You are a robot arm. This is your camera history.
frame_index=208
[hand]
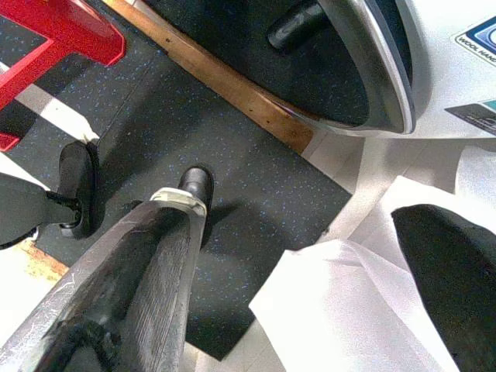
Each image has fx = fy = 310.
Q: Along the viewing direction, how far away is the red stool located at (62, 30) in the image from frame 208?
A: The red stool located at (62, 30) in the image from frame 208 appears at a camera distance of 44.2 centimetres.
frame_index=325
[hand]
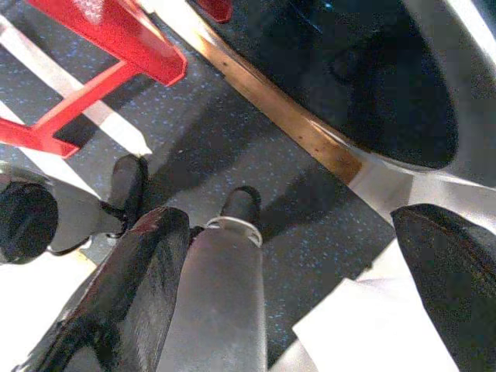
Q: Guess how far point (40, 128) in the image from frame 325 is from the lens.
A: Point (40, 128) in the image from frame 325 is at a depth of 52.4 centimetres.
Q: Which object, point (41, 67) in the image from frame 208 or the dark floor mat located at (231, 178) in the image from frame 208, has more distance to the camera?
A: Comparing how far point (41, 67) in the image from frame 208 and the dark floor mat located at (231, 178) in the image from frame 208 are from the camera, the farther is the dark floor mat located at (231, 178) in the image from frame 208.
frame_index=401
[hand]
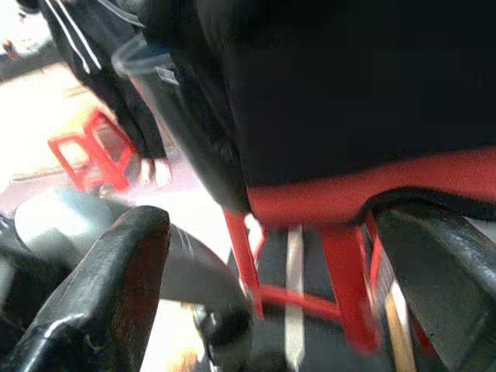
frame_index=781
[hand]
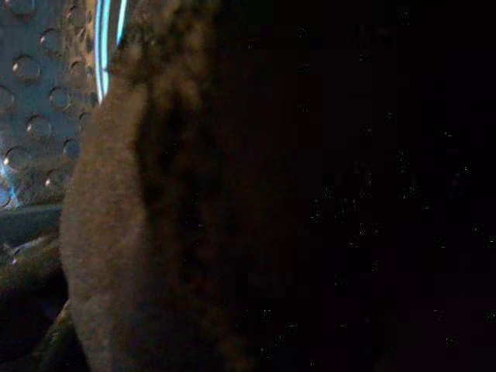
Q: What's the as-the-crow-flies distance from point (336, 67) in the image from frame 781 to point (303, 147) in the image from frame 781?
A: The real-world distance between point (336, 67) in the image from frame 781 and point (303, 147) in the image from frame 781 is approximately 1.7 centimetres.
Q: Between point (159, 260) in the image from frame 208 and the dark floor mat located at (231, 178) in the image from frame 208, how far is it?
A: Between the dark floor mat located at (231, 178) in the image from frame 208 and point (159, 260) in the image from frame 208, the distance is 56.5 centimetres.
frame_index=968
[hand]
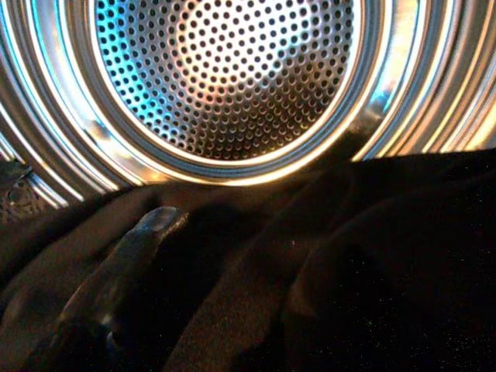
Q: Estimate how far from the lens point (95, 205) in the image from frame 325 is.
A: The range from the camera to point (95, 205) in the image from frame 325 is 46.0 centimetres.
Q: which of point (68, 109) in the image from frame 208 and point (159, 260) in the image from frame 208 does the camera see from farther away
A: Between point (68, 109) in the image from frame 208 and point (159, 260) in the image from frame 208, the greater distance from the camera belongs to point (68, 109) in the image from frame 208.
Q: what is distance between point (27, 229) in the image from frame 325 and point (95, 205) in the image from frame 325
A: A straight line from point (27, 229) in the image from frame 325 to point (95, 205) in the image from frame 325 would be 16.1 centimetres long.
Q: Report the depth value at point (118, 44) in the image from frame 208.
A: Point (118, 44) in the image from frame 208 has a depth from the camera of 57.0 centimetres.
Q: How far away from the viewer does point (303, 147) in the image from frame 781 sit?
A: The scene depth at point (303, 147) in the image from frame 781 is 6.1 centimetres.
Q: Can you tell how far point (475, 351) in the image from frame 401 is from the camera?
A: The image puts point (475, 351) in the image from frame 401 at a depth of 6.6 centimetres.
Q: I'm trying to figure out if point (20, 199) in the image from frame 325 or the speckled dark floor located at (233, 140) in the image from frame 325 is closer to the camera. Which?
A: Point (20, 199) in the image from frame 325 and the speckled dark floor located at (233, 140) in the image from frame 325 differ in depth, and the closer of them is point (20, 199) in the image from frame 325.
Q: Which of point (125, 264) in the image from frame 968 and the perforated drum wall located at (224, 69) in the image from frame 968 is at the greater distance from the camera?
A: Of point (125, 264) in the image from frame 968 and the perforated drum wall located at (224, 69) in the image from frame 968, the one with the larger depth is the perforated drum wall located at (224, 69) in the image from frame 968.
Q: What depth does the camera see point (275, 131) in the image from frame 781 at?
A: The scene depth at point (275, 131) in the image from frame 781 is 5.9 centimetres.
